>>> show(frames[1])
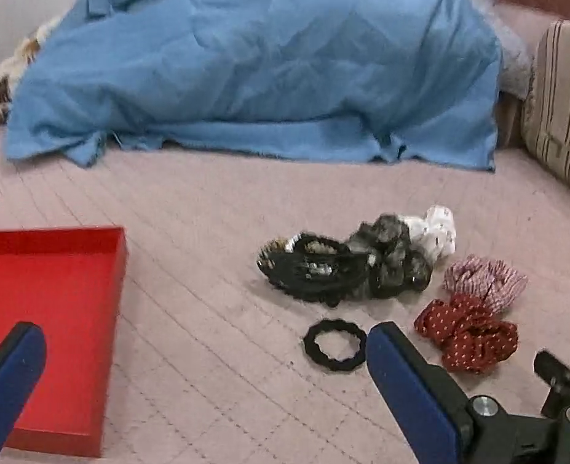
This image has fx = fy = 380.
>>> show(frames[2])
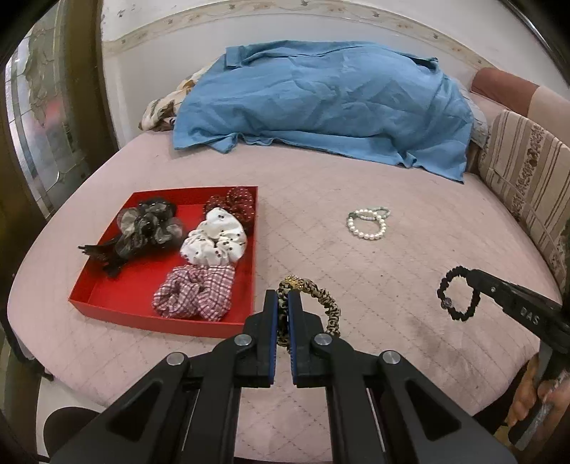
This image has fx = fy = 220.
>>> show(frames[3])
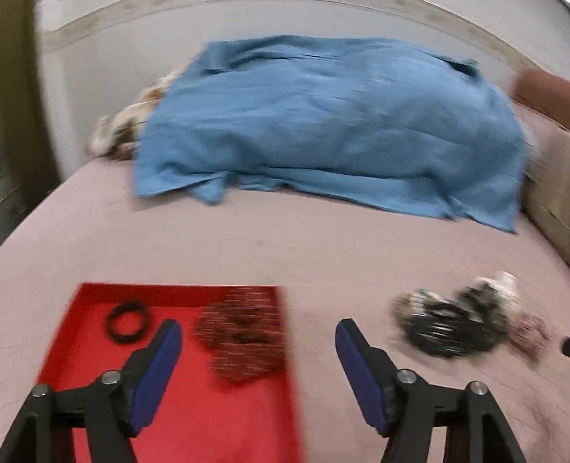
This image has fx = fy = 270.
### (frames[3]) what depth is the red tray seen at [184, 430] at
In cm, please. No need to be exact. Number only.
16

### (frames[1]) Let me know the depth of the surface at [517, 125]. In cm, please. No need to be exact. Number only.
77

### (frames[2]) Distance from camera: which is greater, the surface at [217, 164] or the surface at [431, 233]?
surface at [217, 164]

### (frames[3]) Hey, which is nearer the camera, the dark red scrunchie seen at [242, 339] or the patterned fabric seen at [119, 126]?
dark red scrunchie

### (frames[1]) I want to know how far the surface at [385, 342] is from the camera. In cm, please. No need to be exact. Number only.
10

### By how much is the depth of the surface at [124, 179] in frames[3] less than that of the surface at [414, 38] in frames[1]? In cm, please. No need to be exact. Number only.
8

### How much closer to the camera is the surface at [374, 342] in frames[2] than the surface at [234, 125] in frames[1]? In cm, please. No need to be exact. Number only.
44

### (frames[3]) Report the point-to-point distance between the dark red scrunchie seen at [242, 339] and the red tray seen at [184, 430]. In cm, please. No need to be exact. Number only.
10

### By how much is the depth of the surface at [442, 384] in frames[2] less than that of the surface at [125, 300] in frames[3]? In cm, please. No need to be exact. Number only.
10

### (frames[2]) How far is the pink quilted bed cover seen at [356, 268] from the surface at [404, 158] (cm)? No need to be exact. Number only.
49

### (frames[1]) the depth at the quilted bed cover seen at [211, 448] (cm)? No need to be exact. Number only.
22

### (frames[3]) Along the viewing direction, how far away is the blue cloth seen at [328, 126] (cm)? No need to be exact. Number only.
50

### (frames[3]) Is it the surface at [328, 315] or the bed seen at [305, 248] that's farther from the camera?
bed seen at [305, 248]

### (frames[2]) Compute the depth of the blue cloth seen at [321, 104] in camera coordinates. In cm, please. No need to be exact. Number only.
51

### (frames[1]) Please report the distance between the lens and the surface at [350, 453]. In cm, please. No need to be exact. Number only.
23

